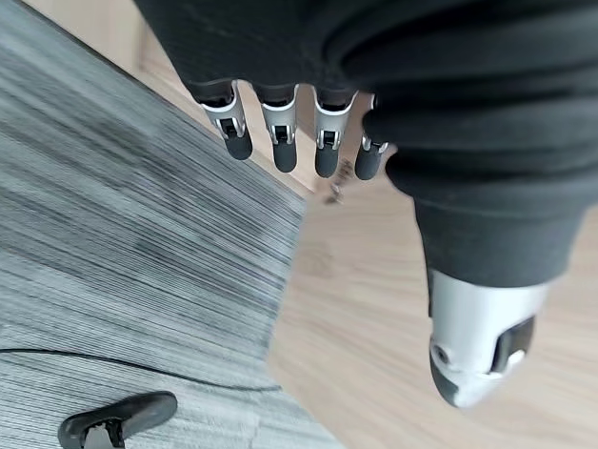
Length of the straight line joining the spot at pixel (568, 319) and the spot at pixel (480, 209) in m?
Approximately 0.298 meters
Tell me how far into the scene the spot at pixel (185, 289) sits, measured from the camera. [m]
Approximately 0.619 meters
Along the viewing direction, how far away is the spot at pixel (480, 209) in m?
Approximately 0.049 meters
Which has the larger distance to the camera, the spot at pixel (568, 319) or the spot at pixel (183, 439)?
The spot at pixel (183, 439)
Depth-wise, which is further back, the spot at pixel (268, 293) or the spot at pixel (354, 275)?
The spot at pixel (268, 293)
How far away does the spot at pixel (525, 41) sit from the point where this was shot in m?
Approximately 0.037 meters
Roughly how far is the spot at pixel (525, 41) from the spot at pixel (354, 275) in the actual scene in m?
Approximately 0.456 meters
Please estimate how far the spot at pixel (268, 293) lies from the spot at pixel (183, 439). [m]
Approximately 0.355 meters
